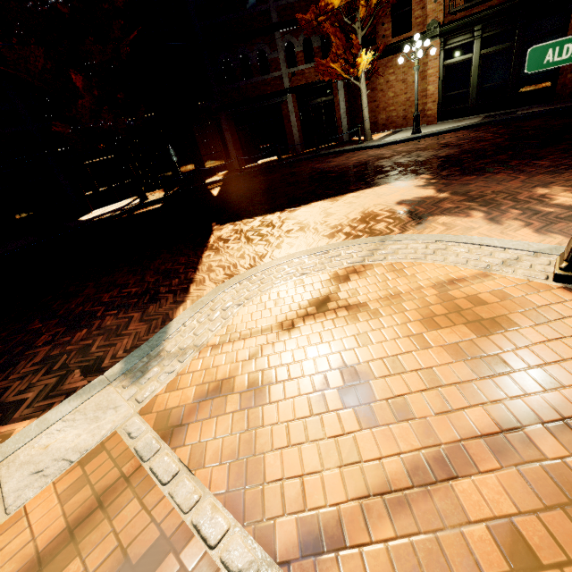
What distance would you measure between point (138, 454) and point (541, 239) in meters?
5.10

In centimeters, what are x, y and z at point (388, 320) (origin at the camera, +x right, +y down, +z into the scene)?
(104, 35, 291)

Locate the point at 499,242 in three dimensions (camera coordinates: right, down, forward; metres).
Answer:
(2.76, -0.56, 3.70)

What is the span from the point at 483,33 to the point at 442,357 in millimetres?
16944

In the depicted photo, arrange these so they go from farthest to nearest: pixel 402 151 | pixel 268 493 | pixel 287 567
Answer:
pixel 402 151
pixel 268 493
pixel 287 567

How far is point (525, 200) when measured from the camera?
4.88 metres

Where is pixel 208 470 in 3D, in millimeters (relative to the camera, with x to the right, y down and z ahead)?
(-538, 1284, 1989)

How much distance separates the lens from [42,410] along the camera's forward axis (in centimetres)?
307

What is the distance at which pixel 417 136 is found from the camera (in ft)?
41.9

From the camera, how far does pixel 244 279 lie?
459 cm

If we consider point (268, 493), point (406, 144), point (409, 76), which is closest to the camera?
point (268, 493)

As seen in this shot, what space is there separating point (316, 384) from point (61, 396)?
9.57 ft

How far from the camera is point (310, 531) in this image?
1.58m

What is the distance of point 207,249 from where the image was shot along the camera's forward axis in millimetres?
6402

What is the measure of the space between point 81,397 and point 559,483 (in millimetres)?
3764

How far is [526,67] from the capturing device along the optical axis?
2.25m

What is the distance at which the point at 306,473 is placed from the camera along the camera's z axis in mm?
1832

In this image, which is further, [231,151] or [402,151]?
[231,151]

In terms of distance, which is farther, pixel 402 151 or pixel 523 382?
pixel 402 151

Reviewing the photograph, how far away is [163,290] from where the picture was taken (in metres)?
5.05

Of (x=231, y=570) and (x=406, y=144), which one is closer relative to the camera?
(x=231, y=570)

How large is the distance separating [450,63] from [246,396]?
706 inches

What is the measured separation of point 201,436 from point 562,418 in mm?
2447
